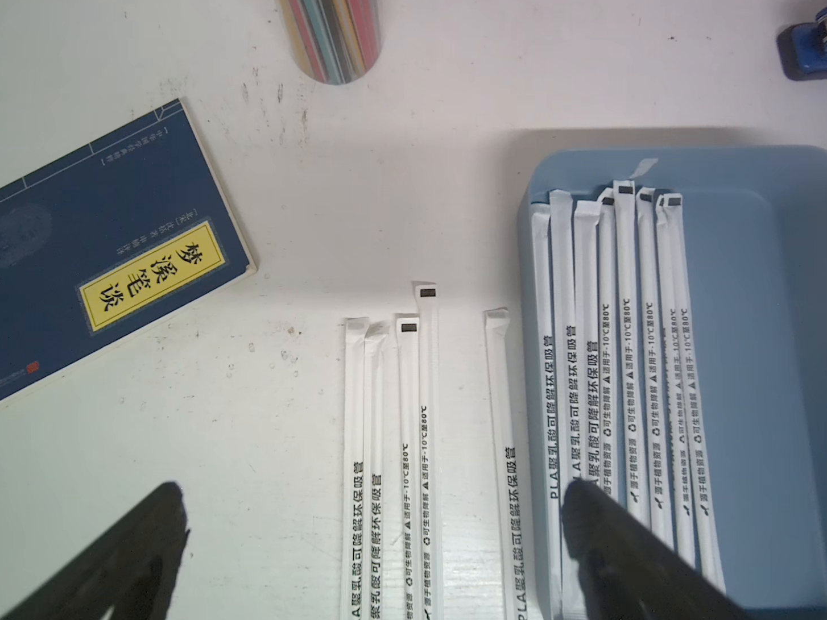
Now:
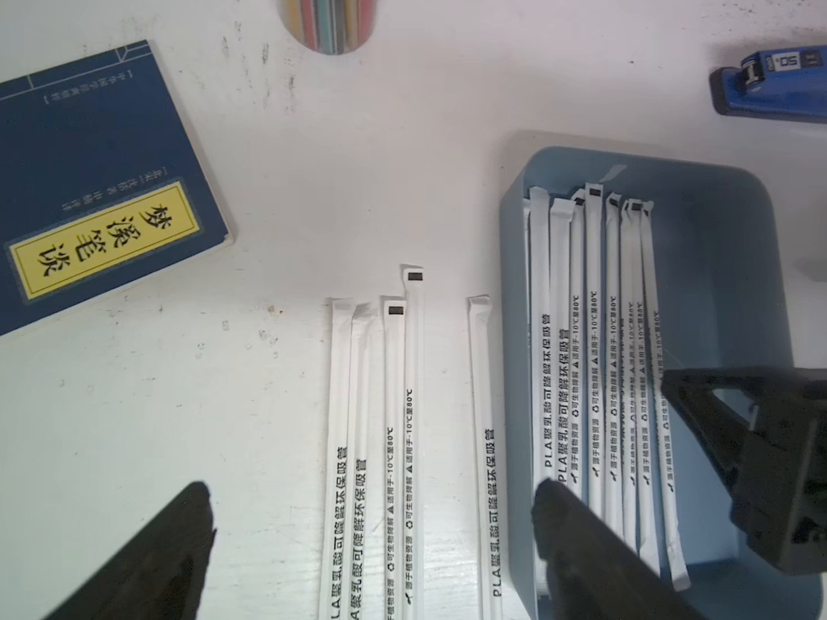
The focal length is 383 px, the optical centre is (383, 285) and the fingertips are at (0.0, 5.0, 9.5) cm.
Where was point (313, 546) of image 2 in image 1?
[334, 555]
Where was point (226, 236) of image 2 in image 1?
[248, 266]
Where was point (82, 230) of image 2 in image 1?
[132, 270]
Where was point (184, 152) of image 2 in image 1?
[211, 193]
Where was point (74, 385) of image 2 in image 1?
[131, 402]
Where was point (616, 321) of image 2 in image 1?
[654, 330]
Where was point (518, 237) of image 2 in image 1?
[529, 246]
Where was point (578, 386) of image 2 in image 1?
[610, 402]
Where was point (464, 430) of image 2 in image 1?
[484, 447]
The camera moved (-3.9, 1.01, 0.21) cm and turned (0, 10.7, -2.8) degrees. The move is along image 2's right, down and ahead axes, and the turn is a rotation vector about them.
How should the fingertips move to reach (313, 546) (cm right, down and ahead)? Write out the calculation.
In image 1: (334, 555)
Lens distortion: small
Corrected for the turn = (334, 555) rotated by (0, -10.7, 2.8) degrees = (245, 563)
Disparity in x = 245 - 313 = -68 px
Pixels from centre = 245 - 383 = -138 px
Depth = (focal length * move right - pixels from centre * move ahead) / disparity = (383 * (-3.9) - (-138) * 0.21) / (-68) = (-1493.7 - (-28.98)) / (-68) = -1464.72 / (-68) = 21.5 cm
Right of the camera: about -3.9 cm
Down from the camera: about 13.8 cm
From the fingertips = (right, down, depth) - fingertips = (-3.9, 13.8, 21.5) - (0.0, 5.0, 9.5) = (-3.9, 8.8, 12.0) cm
Between the fingers? no
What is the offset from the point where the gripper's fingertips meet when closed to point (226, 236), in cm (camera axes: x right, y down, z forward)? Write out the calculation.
In image 1: (248, 266)
Lens distortion: small
Corrected for the turn = (248, 266) rotated by (0, -10.7, 2.8) degrees = (162, 255)
Disparity in x = 162 - 226 = -64 px
Pixels from centre = 162 - 383 = -221 px
Depth = (focal length * move right - pixels from centre * move ahead) / disparity = (383 * (-3.9) - (-221) * 0.21) / (-64) = (-1493.7 - (-46.41)) / (-64) = -1447.29 / (-64) = 22.6 cm
Right of the camera: about -9.2 cm
Down from the camera: about -2.7 cm
From the fingertips = (right, down, depth) - fingertips = (-9.2, -2.7, 22.6) - (0.0, 5.0, 9.5) = (-9.2, -7.7, 13.1) cm
Between the fingers? no
